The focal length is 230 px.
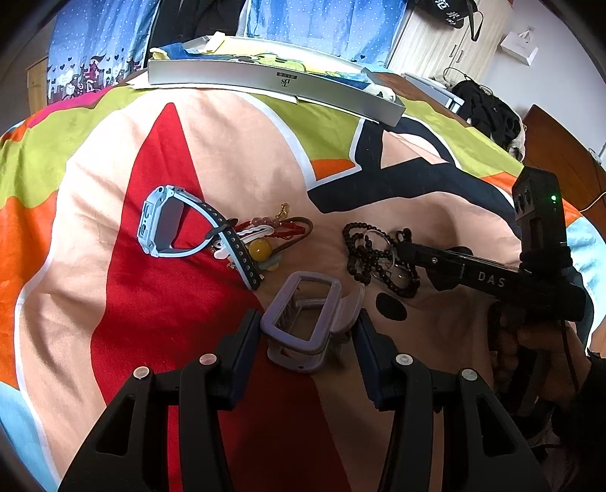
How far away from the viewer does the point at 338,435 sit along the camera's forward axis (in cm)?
9.8

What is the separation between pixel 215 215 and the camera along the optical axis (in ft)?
0.52

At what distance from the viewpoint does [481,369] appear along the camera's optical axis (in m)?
0.13

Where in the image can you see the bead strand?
(360,260)

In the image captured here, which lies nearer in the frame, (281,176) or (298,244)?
(298,244)

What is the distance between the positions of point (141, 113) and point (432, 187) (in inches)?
14.92

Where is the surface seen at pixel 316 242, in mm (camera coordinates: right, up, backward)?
(10, 11, -202)

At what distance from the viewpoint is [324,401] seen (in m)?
0.11

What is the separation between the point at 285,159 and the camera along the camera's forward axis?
0.733ft

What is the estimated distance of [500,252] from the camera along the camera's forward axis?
0.828ft

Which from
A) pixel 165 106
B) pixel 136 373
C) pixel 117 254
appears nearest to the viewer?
pixel 136 373

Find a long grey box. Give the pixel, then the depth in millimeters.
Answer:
[273,83], 219 millimeters

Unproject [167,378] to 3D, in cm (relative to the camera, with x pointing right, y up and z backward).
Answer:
(-5.2, -4.7, -6.8)

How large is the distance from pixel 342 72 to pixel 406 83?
8.83 inches

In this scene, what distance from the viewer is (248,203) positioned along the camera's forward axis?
21.3 centimetres

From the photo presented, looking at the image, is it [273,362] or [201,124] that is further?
[201,124]

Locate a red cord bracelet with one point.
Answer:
[287, 226]

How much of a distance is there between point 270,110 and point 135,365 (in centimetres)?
26.4

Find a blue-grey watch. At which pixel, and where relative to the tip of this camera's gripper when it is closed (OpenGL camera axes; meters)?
(163, 223), offset (-0.108, 0.059, -0.023)

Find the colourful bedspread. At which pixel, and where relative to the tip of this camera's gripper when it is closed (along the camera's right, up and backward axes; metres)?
(227, 151), offset (-0.078, 0.140, -0.078)

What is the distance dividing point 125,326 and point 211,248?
0.10 meters

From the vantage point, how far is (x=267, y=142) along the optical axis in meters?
0.22
